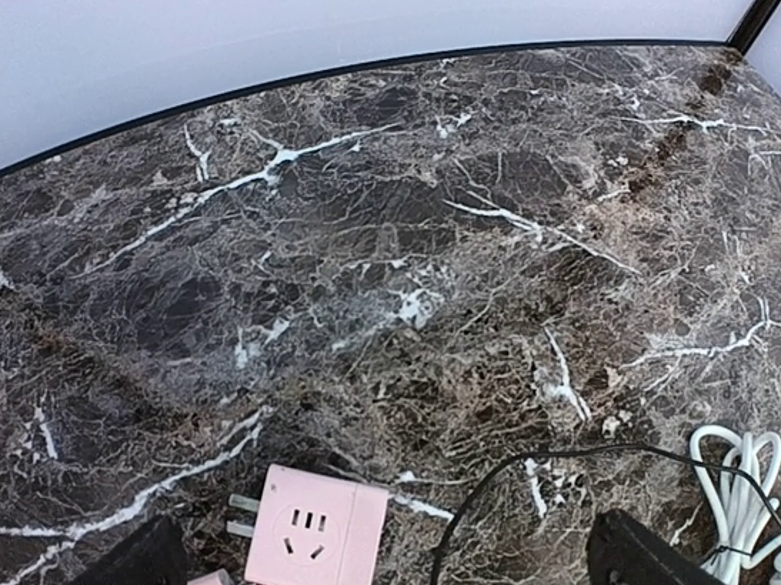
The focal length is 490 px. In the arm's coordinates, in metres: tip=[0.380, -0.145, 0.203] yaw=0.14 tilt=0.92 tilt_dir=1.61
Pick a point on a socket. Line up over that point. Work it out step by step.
Socket: at (317, 530)
Where the gripper would land: (358, 540)
Error right in the picture ≈ -0.019 m
Error up in the picture ≈ 0.005 m
Picture right, in the arm's axes = (cos(yaw), sin(yaw)) = (cos(0.14), sin(0.14)) = (0.990, 0.140)
Picture up, in the arm's axes = (-sin(yaw), cos(yaw)) = (-0.140, 0.990)
Move = error right × picture right + error up × picture up = -0.019 × (0.990, 0.140) + 0.005 × (-0.140, 0.990) = (-0.020, 0.002) m
Target = tip + move = (0.380, -0.145) + (-0.020, 0.002) = (0.360, -0.143) m
Length of the move = √((-0.020)² + 0.002²) = 0.02010 m
Lined up before the move (within 0.02 m)? 0.02010 ≥ 0.02, so no
